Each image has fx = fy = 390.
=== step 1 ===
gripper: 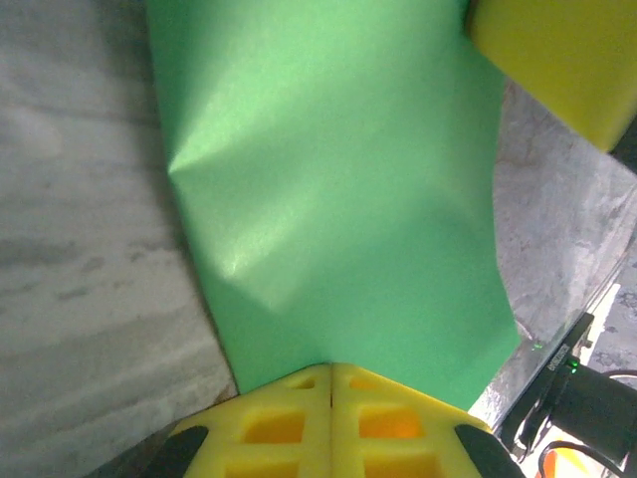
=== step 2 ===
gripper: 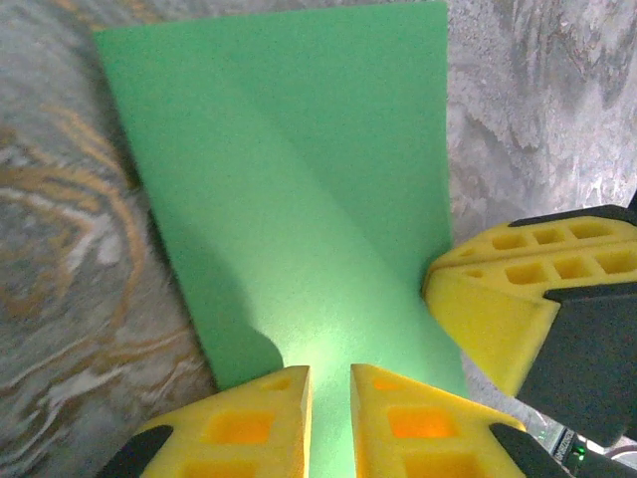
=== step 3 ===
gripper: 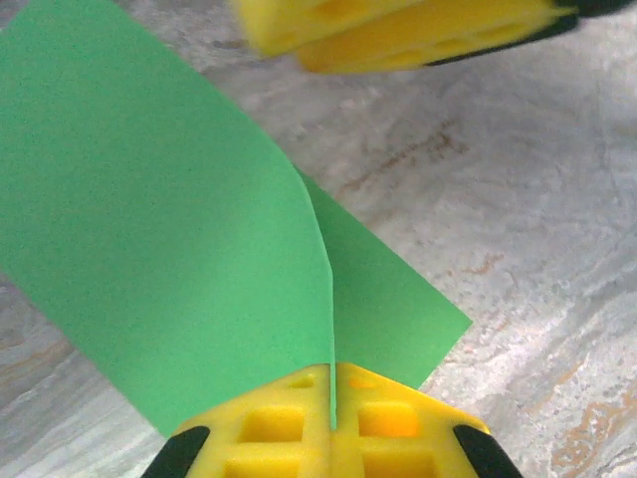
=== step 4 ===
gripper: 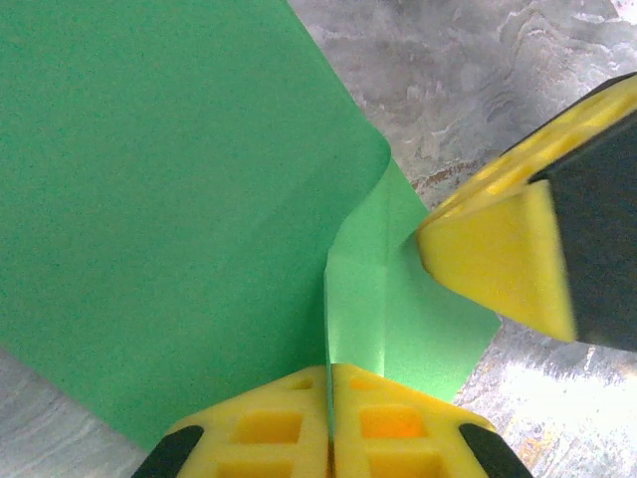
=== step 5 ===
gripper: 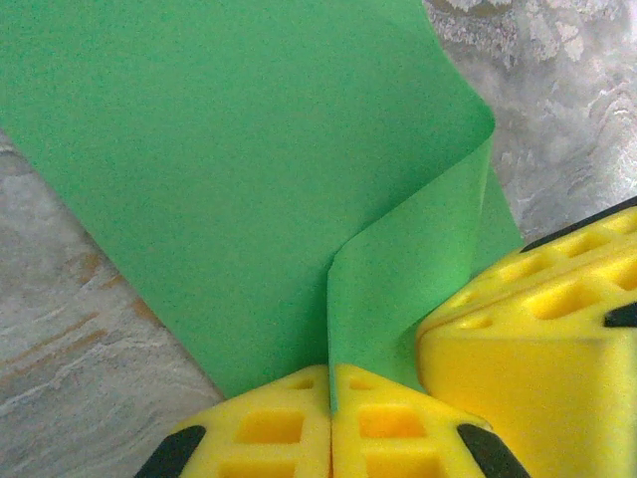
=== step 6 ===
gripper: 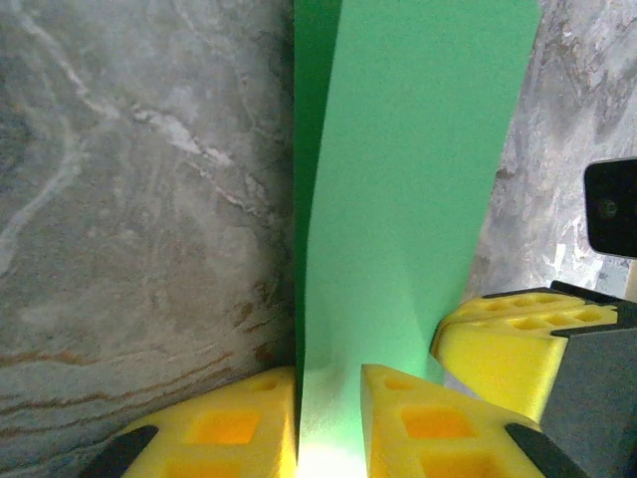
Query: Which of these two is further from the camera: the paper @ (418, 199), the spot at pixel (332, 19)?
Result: The paper @ (418, 199)
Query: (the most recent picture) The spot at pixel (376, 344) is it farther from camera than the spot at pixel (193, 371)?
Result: Yes
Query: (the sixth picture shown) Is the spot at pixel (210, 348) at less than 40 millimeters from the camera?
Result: No
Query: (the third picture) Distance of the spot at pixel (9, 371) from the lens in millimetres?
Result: 134 millimeters
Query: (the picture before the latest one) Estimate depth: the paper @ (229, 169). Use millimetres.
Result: 79 millimeters
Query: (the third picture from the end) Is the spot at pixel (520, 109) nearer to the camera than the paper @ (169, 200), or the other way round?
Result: The paper @ (169, 200)
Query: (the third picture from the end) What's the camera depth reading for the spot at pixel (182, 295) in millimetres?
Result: 89 millimeters
